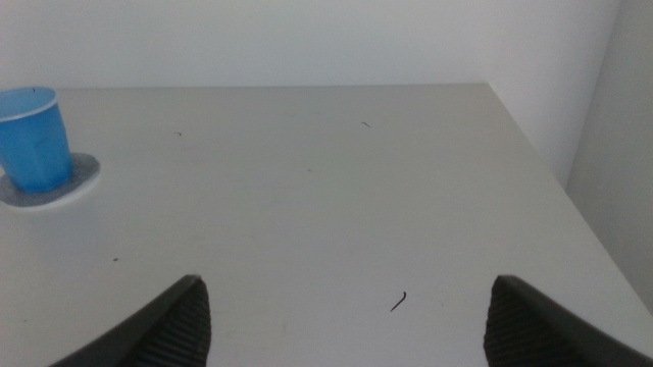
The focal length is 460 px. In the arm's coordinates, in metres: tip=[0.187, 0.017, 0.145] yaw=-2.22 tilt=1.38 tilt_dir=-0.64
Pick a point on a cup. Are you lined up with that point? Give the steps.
Cup: at (33, 138)
Spot straight below the gripper: below the image
Offset right in the image ≈ -0.255 m
Offset up in the image ≈ 0.262 m
Image right, in the arm's axes = (cos(yaw), sin(yaw)) = (cos(-2.22), sin(-2.22)) = (-0.605, -0.797)
Image up, in the arm's axes = (-sin(yaw), cos(yaw)) = (0.797, -0.605)
Move = offset right * image right + offset up * image up = -0.255 * (-0.605, -0.797) + 0.262 * (0.797, -0.605) = (0.363, 0.045) m
Target = tip + move = (0.187, 0.017) + (0.363, 0.045) = (0.550, 0.062) m
Distance to move = sqrt(0.363^2 + 0.045^2) = 0.366 m
Lined up (within 0.02 m)? 0.366 >= 0.02, so no
